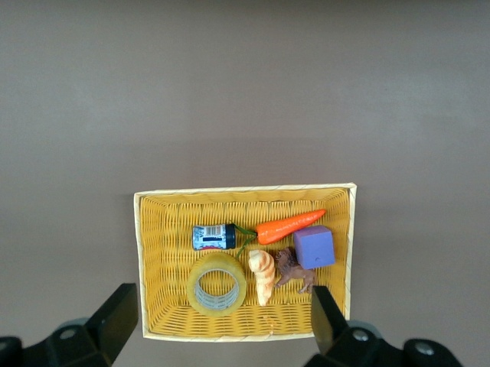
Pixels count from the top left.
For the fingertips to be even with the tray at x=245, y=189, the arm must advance 35.3 centimetres.
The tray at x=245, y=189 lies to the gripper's right.
